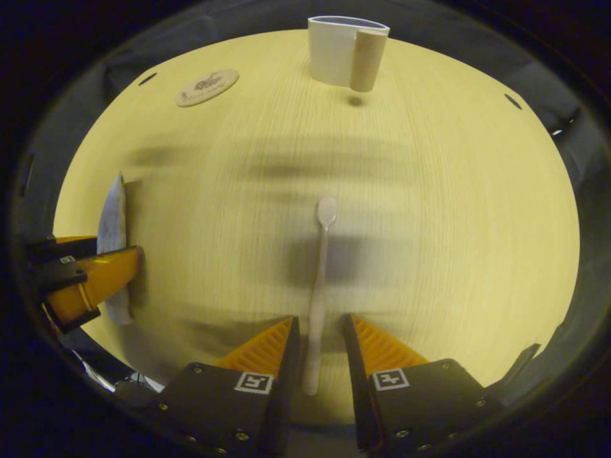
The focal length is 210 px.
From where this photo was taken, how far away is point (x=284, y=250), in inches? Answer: about 5.8 inches
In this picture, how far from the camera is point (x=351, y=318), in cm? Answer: about 13.0 centimeters
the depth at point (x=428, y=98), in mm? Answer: about 166 millimeters
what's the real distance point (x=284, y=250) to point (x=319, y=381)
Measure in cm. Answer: about 13.2 centimeters
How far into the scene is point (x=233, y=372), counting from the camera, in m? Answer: about 0.065 meters
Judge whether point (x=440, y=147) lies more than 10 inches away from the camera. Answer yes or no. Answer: no
